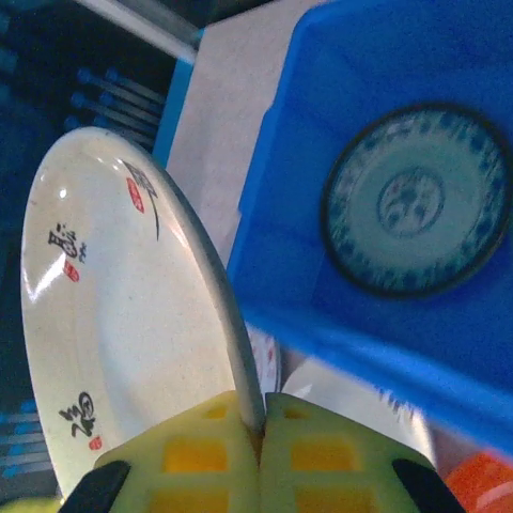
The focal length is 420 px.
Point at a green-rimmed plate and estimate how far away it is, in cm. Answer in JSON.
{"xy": [417, 195], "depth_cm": 31.5}
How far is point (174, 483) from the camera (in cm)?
5.8
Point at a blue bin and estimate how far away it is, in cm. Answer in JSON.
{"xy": [473, 353], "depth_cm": 27.4}
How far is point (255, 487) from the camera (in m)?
0.057
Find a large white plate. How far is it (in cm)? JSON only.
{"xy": [135, 328], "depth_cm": 15.5}
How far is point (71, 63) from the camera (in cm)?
59.5
